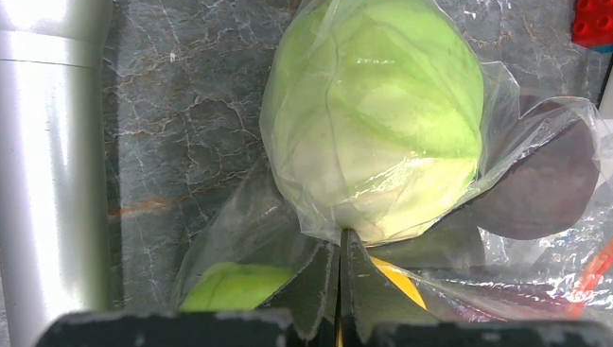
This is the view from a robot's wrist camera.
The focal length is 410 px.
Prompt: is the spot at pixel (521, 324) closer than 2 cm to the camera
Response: No.

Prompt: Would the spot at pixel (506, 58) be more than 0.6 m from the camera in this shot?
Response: No.

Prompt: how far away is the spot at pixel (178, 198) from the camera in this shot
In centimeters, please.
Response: 19.1 cm.

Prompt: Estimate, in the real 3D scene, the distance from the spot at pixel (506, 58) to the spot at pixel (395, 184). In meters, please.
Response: 0.181 m.

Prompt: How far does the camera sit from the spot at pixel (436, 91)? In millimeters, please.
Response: 131 mm.

